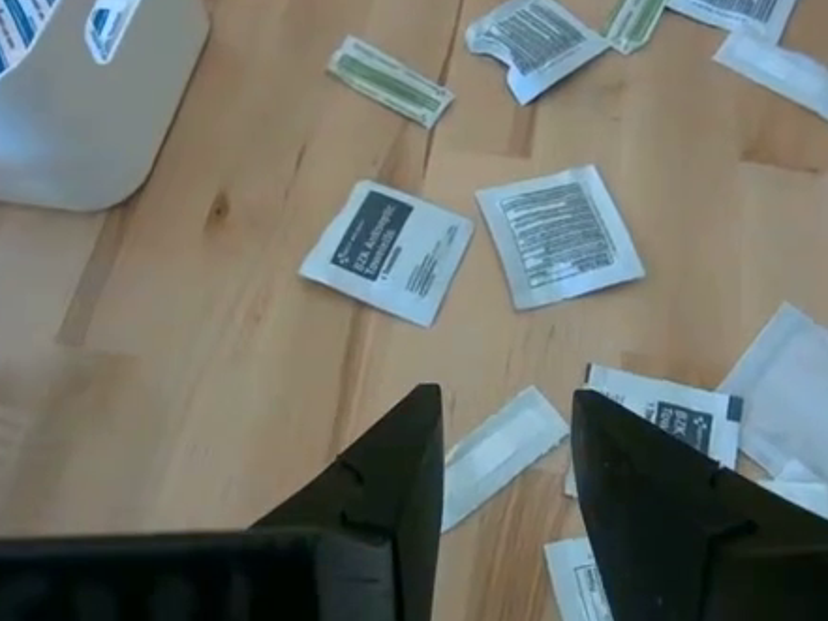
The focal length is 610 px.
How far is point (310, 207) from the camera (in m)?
0.255
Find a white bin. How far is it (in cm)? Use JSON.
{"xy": [42, 136], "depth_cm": 20.7}
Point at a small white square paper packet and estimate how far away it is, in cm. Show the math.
Pixel: (387, 254)
Edge pixels: (331, 224), (454, 276)
Apparent size = sqrt((454 - 331)**2 + (276 - 224)**2) = 134 px
True size ~ 5.5 cm
Depth = focal length * true size / apparent size = 610 * 5.5 / 134 = 25.0 cm
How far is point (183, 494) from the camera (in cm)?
21.4
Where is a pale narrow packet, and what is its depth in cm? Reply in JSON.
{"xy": [530, 32], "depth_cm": 28.3}
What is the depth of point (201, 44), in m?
0.285
